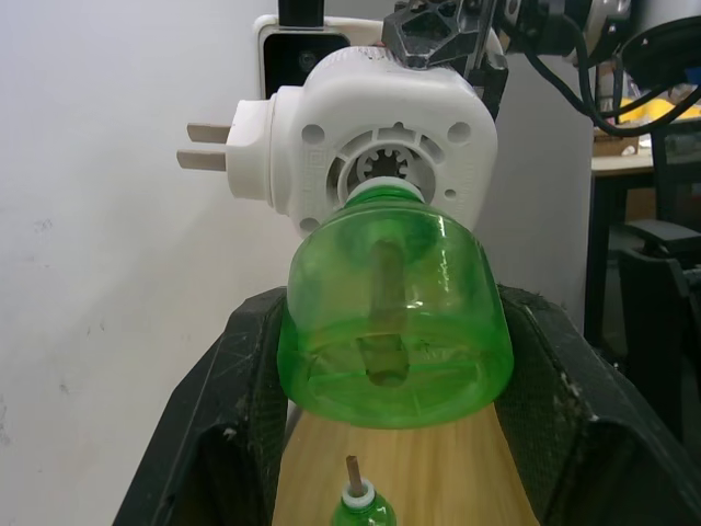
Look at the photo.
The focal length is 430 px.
ok so the green bottle at pixel (x=395, y=342) and the small bottle at pixel (x=364, y=506), which one is further away from the camera in this shot
small bottle
I'm about to grab the green bottle at pixel (x=395, y=342). How wide is it? (Unit: mm)
38
